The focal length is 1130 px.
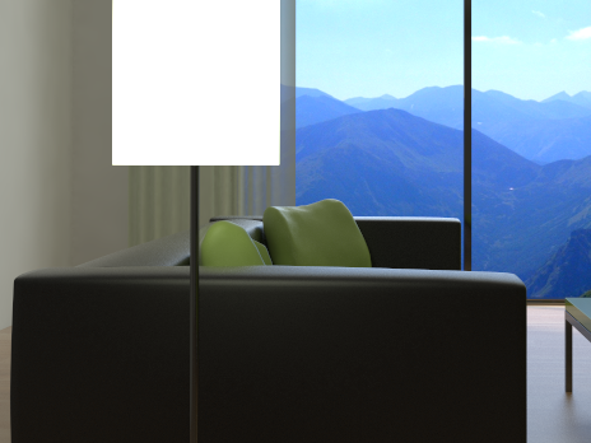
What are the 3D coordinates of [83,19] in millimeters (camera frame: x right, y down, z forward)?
(-1306, -1244, 6921)

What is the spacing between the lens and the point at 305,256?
4.20 m

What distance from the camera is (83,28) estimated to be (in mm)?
6923

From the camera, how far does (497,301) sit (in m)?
2.16

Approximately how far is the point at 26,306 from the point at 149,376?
282 mm

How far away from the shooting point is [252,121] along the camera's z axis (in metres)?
1.85

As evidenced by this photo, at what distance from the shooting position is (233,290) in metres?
2.21

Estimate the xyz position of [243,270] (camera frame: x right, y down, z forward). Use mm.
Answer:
(-104, 98, 2289)

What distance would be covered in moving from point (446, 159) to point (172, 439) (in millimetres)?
10918

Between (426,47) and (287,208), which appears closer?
(287,208)

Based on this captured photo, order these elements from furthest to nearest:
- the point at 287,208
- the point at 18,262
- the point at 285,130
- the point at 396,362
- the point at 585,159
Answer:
1. the point at 585,159
2. the point at 285,130
3. the point at 18,262
4. the point at 287,208
5. the point at 396,362

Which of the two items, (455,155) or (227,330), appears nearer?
(227,330)

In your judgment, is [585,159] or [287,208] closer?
[287,208]

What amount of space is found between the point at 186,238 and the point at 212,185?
3421mm

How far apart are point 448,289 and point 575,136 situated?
10.9m

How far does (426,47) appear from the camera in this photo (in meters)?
12.9

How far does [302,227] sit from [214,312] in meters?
2.08

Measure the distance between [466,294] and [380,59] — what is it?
429 inches

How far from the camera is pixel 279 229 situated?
4206 mm

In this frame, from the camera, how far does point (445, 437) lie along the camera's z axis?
218 centimetres

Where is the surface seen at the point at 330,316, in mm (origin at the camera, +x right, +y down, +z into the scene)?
(68, 182, 2188)

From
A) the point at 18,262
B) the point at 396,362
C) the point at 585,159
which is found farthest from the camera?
the point at 585,159

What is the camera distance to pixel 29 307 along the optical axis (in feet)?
7.38
